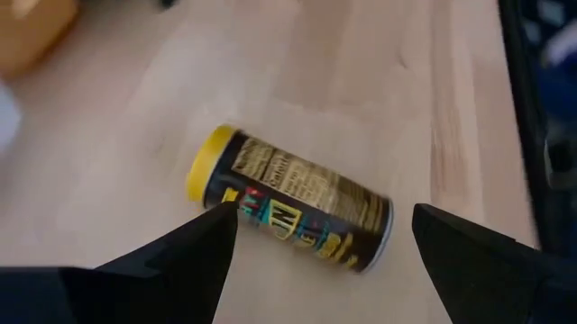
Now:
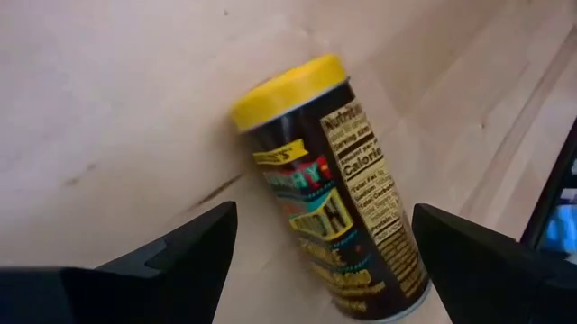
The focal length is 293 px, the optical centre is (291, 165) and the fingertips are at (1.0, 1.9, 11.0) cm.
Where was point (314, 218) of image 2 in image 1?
[274, 225]
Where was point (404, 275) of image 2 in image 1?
[363, 219]
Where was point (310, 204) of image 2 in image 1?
[263, 219]
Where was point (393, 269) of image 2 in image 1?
[351, 220]
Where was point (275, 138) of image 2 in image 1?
[214, 196]
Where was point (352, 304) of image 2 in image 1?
[348, 262]
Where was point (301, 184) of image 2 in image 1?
[248, 211]
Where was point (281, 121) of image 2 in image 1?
[210, 186]
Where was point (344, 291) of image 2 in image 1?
[335, 257]
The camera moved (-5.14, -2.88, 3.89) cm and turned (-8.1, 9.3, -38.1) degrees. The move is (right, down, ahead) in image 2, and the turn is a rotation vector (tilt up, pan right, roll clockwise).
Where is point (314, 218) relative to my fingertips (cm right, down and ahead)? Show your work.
Same point in image 1: (274, 225)
Lens distortion: small
With the camera's turn undone = (274, 225) rotated by (8.1, -9.3, 38.1) degrees = (208, 148)
Shift in x = 208 − 314 = -106 px
Pixels from centre = 208 − 291 = -83 px
Depth = (focal length × move right − pixels from centre × move ahead) / shift = (293 × (-5.14) − (-83) × 3.89) / (-106) = (-1506.02 − (-322.87)) / (-106) = -1183.15 / (-106) = 11.2 cm
Right of the camera = (x − centre x) × depth / focal length = (314 − 291) × 11.2 / 293 = 0.9 cm
Down from the camera = (y − centre y) × depth / focal length = (218 − 165) × 11.2 / 293 = 2.0 cm
From the fingertips = (right, down, depth) − fingertips = (0.9, 2.0, 11.2) − (1.0, 1.9, 11.0) = (-0.1, 0.1, 0.2) cm
Between the fingers? yes
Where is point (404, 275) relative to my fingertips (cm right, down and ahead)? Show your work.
Same point in image 1: (363, 219)
Lens distortion: small
With the camera's turn undone = (363, 219) rotated by (8.1, -9.3, 38.1) degrees = (283, 196)
Shift in x = 283 − 404 = -121 px
Pixels from centre = 283 − 291 = -8 px
Depth = (focal length × move right − pixels from centre × move ahead) / shift = (293 × (-5.14) − (-8) × 3.89) / (-121) = (-1506.02 − (-31.12)) / (-121) = -1474.9 / (-121) = 12.2 cm
Right of the camera ≈ 4.8 cm
Down from the camera ≈ 4.7 cm
From the fingertips = (right, down, depth) − fingertips = (4.8, 4.7, 12.2) − (1.0, 1.9, 11.0) = (3.8, 2.8, 1.2) cm
Between the fingers? no
